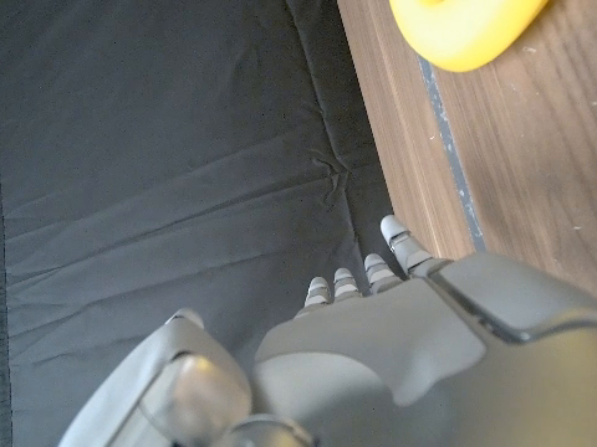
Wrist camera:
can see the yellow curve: Yes.
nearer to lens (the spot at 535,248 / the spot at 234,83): spot at 535,248
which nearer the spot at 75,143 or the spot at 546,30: spot at 546,30
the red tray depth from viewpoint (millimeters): Red tray not found.
